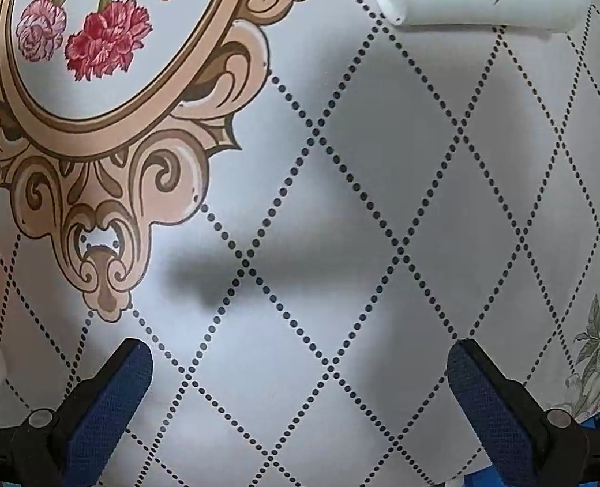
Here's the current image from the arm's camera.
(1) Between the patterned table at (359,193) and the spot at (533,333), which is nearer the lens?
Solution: the patterned table at (359,193)
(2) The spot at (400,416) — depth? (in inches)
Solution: roughly 7.7 inches
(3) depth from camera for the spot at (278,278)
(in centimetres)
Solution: roughly 17.4 centimetres
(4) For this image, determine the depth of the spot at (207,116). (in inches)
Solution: roughly 6.1 inches
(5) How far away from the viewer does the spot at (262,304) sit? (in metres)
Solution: roughly 0.176 metres
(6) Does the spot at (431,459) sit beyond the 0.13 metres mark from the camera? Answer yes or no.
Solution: yes
